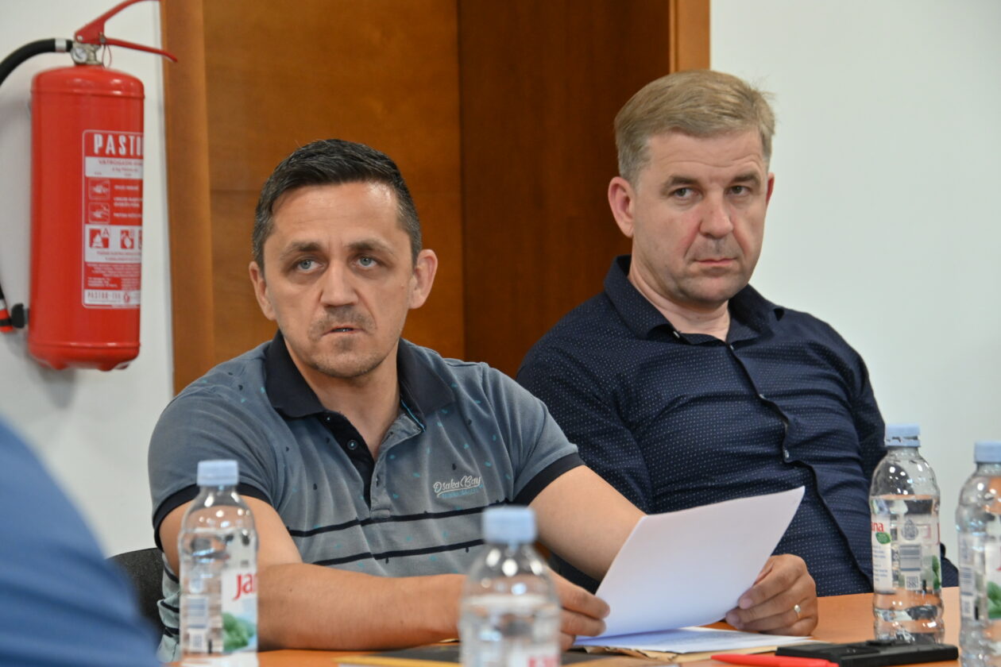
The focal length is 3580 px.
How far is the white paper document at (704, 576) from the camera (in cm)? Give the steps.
Opposite edges: (578, 643), (803, 488)
Physical size ≈ 25.3 cm
Apparent size = √((803 − 578)² + (643 − 488)²) = 273 px
Distance = focal length × physical size ÷ apparent size = 3580 × 25.3 ÷ 273 = 331.8 cm
